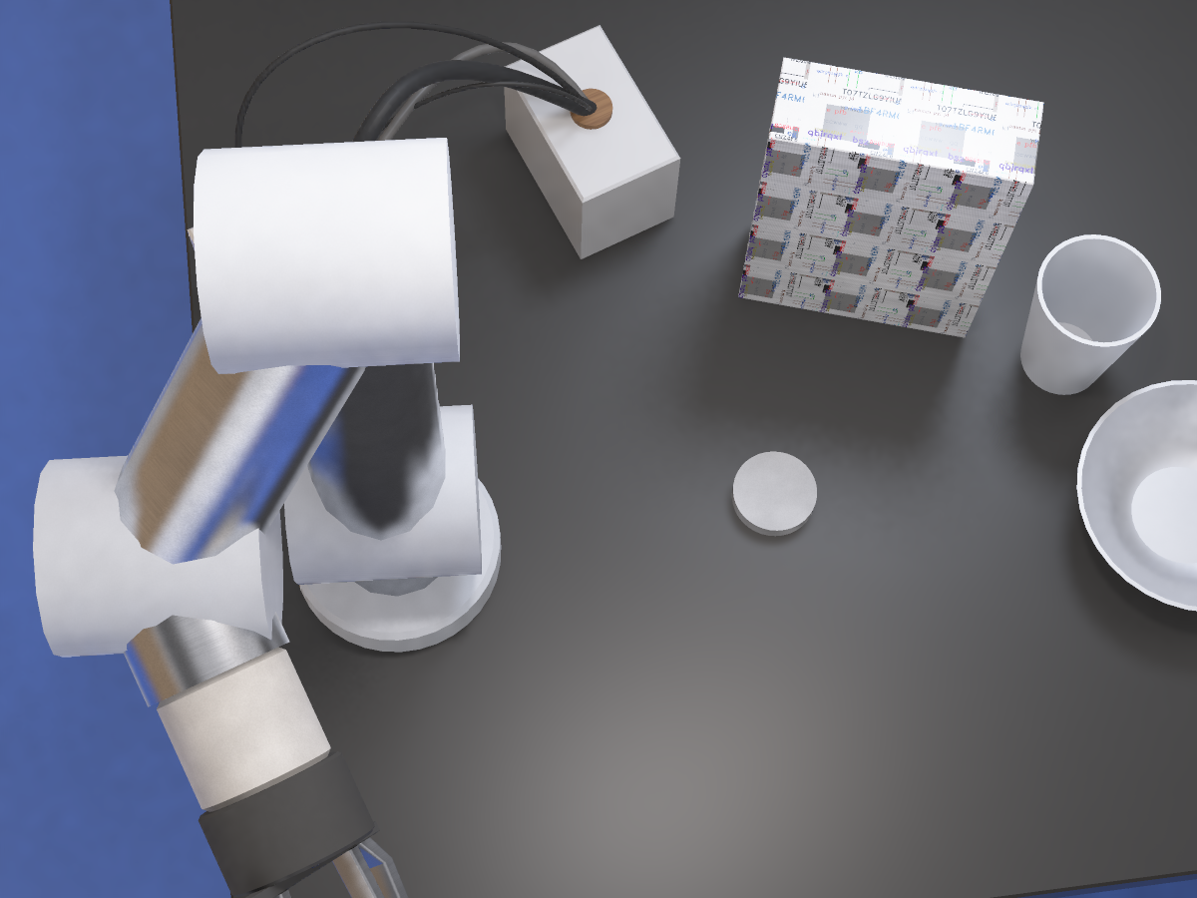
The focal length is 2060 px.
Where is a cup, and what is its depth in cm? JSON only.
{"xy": [1090, 307], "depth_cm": 140.6}
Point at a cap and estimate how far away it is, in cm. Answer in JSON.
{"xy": [774, 493], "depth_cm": 137.3}
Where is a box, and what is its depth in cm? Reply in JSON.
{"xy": [887, 196], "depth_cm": 126.9}
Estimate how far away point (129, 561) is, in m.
1.03
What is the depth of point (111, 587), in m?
1.03
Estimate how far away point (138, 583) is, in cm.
103.1
